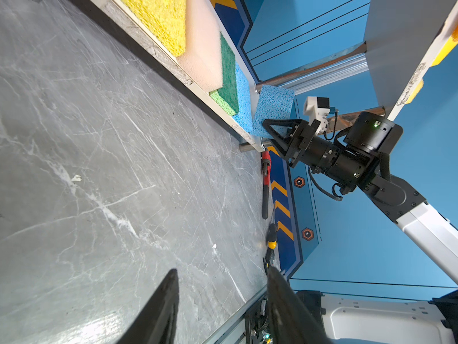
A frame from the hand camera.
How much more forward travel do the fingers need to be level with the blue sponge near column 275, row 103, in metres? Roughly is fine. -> Still 0.38 m.
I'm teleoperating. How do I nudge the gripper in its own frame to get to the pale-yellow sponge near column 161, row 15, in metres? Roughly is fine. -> Move the gripper 0.06 m to the left, 0.13 m up and 0.17 m forward.
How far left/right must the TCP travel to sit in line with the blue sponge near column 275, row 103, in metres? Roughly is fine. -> Roughly 0.11 m to the right.
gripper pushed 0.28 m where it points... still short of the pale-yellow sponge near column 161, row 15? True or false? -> False.
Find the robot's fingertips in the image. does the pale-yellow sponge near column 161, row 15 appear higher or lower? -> The pale-yellow sponge near column 161, row 15 is higher in the image.
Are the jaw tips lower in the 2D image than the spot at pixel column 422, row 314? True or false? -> False.
